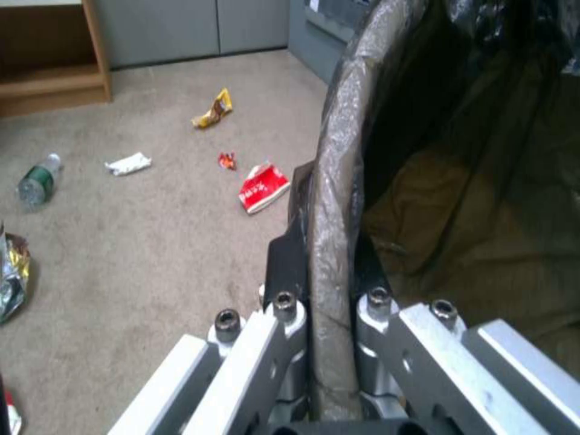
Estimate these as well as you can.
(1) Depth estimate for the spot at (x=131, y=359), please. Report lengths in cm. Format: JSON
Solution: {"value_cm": 46.2}
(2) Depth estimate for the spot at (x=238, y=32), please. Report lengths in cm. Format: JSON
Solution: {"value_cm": 148.3}
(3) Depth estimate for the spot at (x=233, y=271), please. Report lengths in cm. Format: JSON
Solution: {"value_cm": 59.2}
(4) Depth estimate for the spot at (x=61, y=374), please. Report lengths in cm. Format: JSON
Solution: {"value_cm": 43.9}
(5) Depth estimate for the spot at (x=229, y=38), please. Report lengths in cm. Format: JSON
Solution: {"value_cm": 147.4}
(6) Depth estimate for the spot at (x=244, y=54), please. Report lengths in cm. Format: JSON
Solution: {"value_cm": 152.1}
